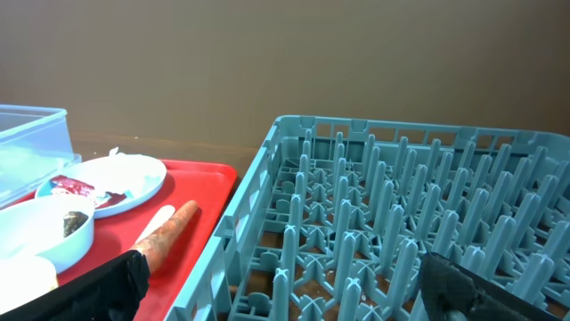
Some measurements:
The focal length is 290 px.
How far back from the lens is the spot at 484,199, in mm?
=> Approximately 333 millimeters.
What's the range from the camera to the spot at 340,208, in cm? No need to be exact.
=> Approximately 36 centimeters.
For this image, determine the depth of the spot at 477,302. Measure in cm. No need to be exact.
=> Approximately 7 centimeters.
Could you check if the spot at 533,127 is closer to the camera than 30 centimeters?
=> No.
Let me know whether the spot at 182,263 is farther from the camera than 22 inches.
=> No.
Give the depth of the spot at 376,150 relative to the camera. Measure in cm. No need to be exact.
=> Approximately 46 centimeters.
